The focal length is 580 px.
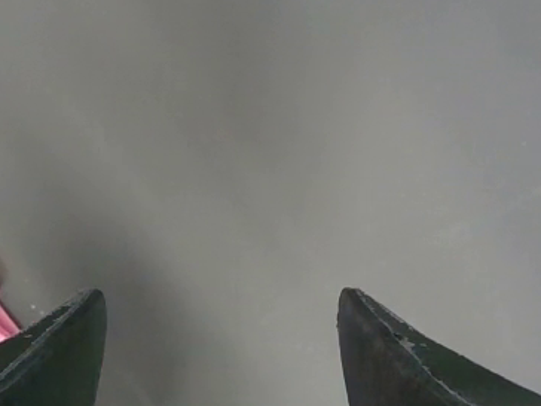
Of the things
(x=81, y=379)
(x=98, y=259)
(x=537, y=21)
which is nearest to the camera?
(x=81, y=379)

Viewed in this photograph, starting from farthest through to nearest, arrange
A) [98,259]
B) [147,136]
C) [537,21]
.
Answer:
[98,259], [147,136], [537,21]

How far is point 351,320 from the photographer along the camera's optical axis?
13.3 centimetres

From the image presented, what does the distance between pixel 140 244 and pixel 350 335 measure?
0.15 m

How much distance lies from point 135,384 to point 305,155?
0.15 metres

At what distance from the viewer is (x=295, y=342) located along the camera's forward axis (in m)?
0.28

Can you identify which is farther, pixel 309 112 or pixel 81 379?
pixel 309 112

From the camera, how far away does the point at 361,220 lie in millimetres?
250

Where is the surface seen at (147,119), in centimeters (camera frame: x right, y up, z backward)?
(-5.1, 3.4, -23.8)

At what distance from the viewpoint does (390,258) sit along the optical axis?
0.839ft

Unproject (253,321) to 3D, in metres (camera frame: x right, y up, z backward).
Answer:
(-0.008, -0.056, -0.274)

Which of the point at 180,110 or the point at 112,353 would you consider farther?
the point at 112,353

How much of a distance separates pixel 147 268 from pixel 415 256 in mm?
120

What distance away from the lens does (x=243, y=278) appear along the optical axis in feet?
0.87

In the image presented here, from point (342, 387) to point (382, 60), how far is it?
0.515 feet

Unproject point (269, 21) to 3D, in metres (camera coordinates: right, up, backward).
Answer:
(-0.001, 0.068, -0.221)

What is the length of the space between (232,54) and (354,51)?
1.82 inches

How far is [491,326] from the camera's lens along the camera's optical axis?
0.872ft

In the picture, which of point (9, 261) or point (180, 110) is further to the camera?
point (9, 261)

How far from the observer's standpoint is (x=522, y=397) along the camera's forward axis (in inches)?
3.27

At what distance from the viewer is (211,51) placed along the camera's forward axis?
226mm

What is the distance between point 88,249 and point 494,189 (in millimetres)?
178

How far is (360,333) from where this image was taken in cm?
12.4
